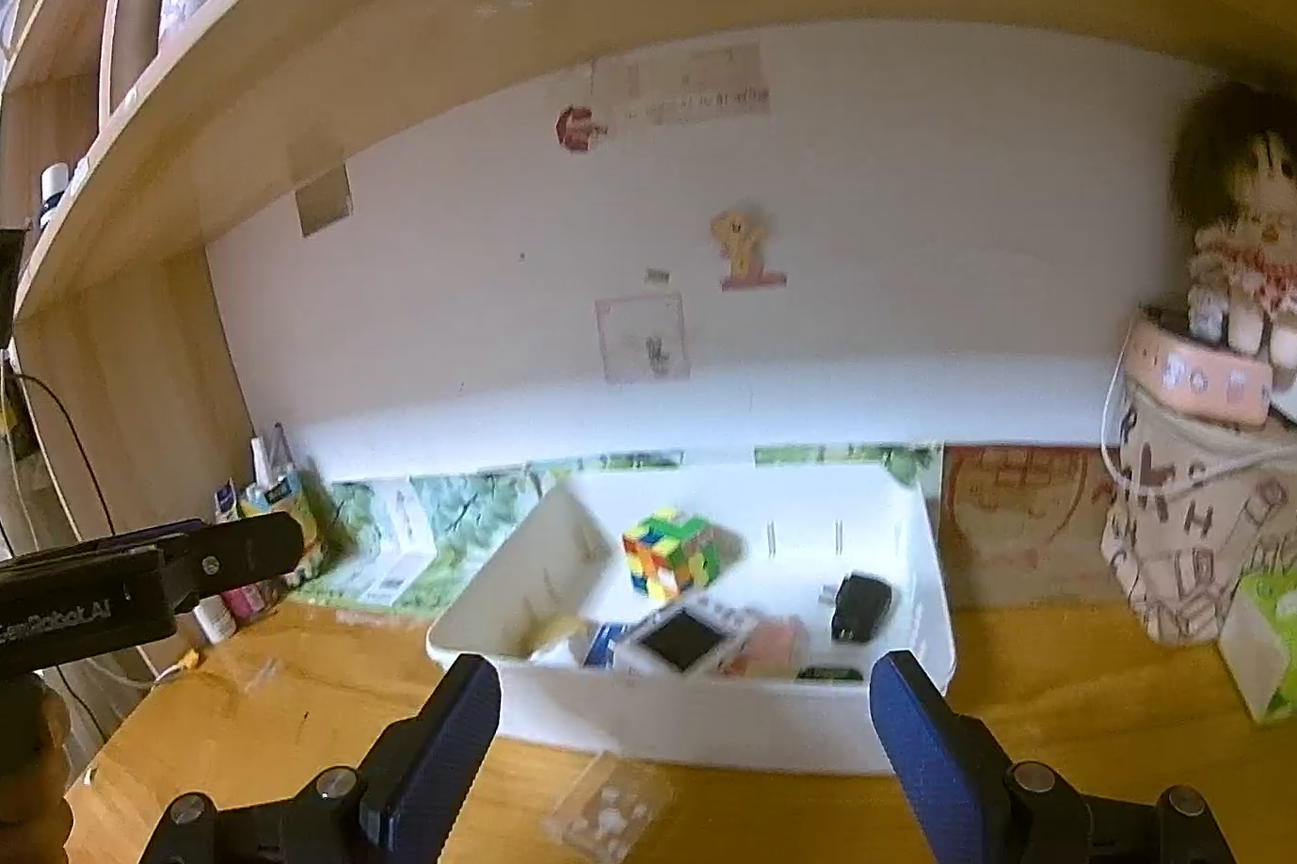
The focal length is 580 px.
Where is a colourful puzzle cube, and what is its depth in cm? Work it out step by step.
Position in the image: (670, 552)
Opposite edges: (628, 566), (715, 540)
Size in pixels = √((715 − 628)² + (566 − 540)²) = 91 px
Actual size ≈ 7.5 cm
Depth = focal length × actual size / size in pixels = 580 × 7.5 / 91 = 47.8 cm
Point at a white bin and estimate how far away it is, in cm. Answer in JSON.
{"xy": [811, 525], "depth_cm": 48.7}
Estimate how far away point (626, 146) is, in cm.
37.7
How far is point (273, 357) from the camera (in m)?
0.54
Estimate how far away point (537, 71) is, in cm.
35.3
